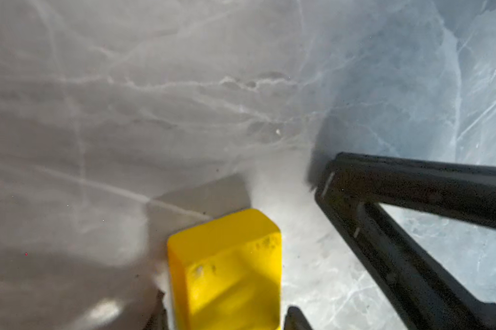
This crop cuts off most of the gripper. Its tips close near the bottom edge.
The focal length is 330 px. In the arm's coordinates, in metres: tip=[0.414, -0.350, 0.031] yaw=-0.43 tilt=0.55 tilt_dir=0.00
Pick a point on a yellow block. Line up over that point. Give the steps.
Yellow block: pixel (225, 256)
Spot straight below the gripper: (230, 326)
Offset right in the image ≈ -0.004 m
Offset up in the image ≈ 0.025 m
Image right, in the arm's axes = (cos(yaw), sin(yaw)) = (cos(-0.43), sin(-0.43)) = (0.909, -0.417)
Image up, in the arm's axes = (-sin(yaw), cos(yaw)) = (0.417, 0.909)
Move = offset right × image right + offset up × image up = -0.004 × (0.909, -0.417) + 0.025 × (0.417, 0.909) = (0.007, 0.024) m
Target = tip + move = (0.414, -0.350) + (0.007, 0.024) = (0.421, -0.326) m
Distance to move = √(0.007² + 0.024²) = 0.025 m
Lined up before the move (within 0.02 m)? 0.025 ≥ 0.02, so no
